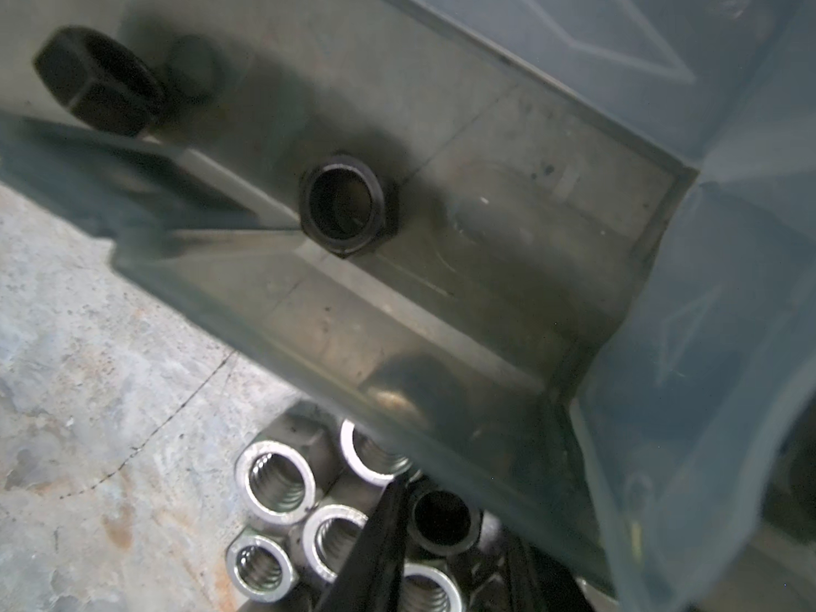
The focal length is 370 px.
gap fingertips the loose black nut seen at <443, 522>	0.8 cm
